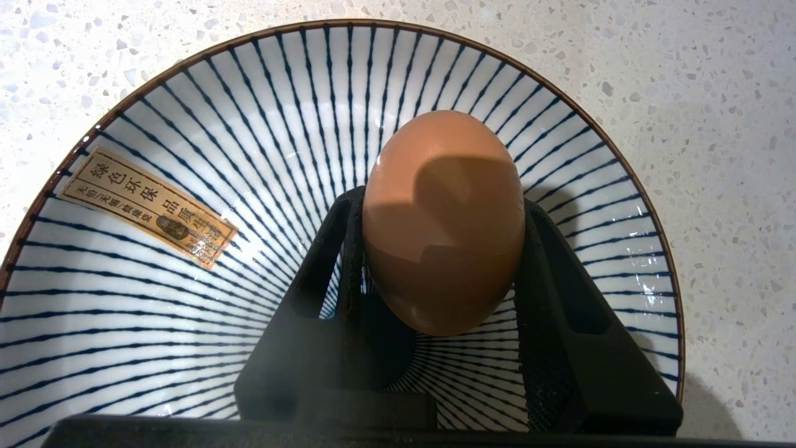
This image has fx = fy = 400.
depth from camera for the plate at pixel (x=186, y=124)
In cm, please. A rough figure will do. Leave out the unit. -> 11
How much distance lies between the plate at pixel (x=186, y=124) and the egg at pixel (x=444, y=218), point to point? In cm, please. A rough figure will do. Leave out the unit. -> 8
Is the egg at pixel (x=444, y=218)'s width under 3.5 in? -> Yes
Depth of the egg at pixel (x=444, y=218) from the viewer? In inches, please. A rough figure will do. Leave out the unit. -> 3
